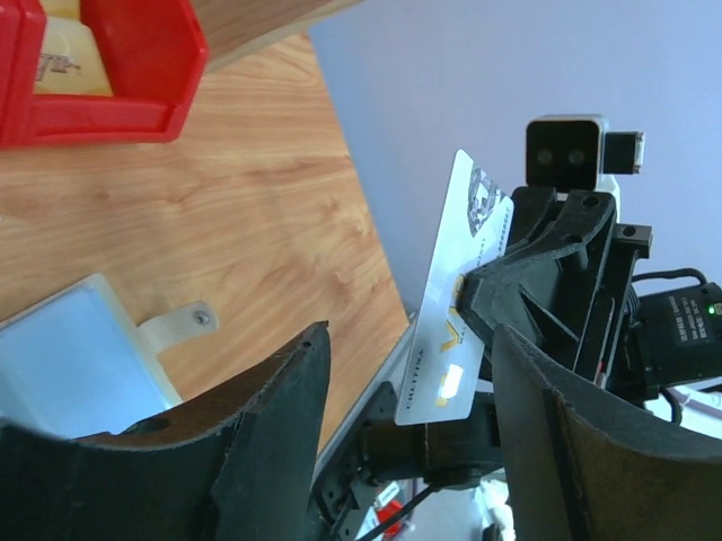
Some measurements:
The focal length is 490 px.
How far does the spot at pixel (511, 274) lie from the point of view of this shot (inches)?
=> 6.8 in
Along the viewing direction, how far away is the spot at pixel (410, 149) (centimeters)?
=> 71.4 cm
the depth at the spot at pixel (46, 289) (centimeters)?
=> 27.6 cm
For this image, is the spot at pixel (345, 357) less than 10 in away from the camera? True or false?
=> False
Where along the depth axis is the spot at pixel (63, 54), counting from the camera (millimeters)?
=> 308 mm
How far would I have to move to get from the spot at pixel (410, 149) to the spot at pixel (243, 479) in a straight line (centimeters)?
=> 67.9 cm
